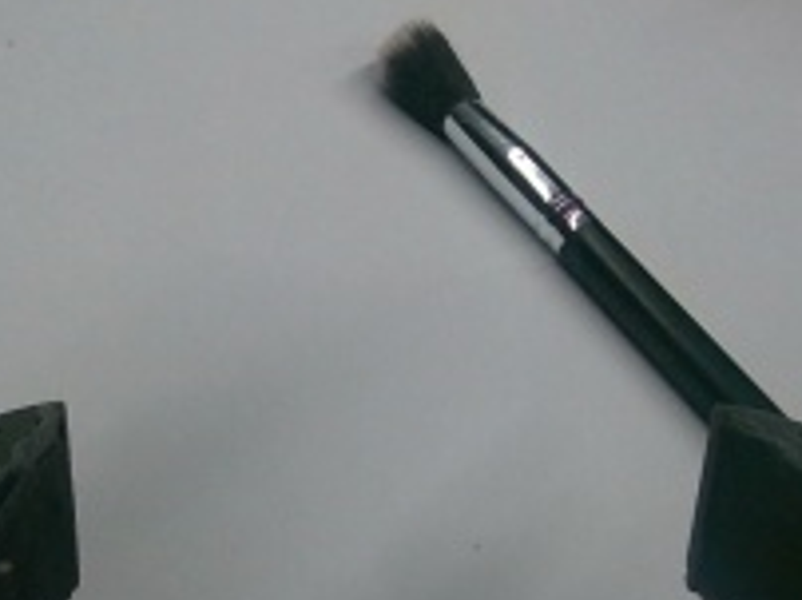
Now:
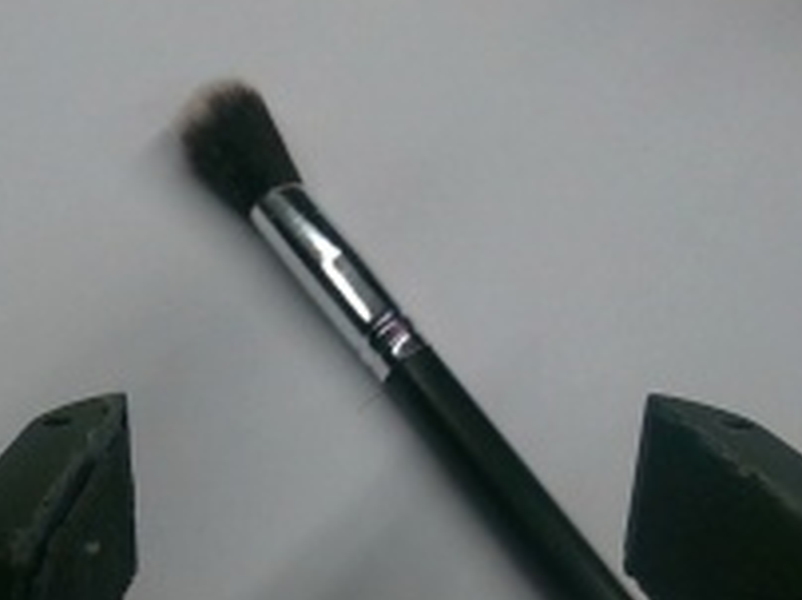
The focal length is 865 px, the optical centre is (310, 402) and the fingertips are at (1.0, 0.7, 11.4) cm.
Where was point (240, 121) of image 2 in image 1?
[434, 49]
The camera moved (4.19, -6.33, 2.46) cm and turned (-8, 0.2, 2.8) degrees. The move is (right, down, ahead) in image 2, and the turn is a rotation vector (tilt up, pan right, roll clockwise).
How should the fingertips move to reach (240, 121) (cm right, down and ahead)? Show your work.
In image 1: (434, 49)
Lens distortion: small
With the camera's turn undone = (434, 49) rotated by (8, -0.2, -2.8) degrees = (418, -107)
Shift in y = -107 - 121 = -228 px
Pixels from centre = -107 - 402 = -509 px
Depth = (focal length × move down - pixels from centre × move ahead) / shift = (865 × (-6.33) - (-509) × 2.46) / (-228) = (-5475.45 - (-1252.14)) / (-228) = -4223.31 / (-228) = 18.5 cm
Right of the camera = (x - centre x) × depth / focal length = (240 - 310) × 18.5 / 865 = -1.5 cm
Down from the camera = (y - centre y) × depth / focal length = (121 - 402) × 18.5 / 865 = -6.0 cm
Offset = (right, down, depth) - fingertips = (-1.5, -6.0, 18.5) - (1.0, 0.7, 11.4) = (-2.5, -6.7, 7.1) cm
Between the fingers? no
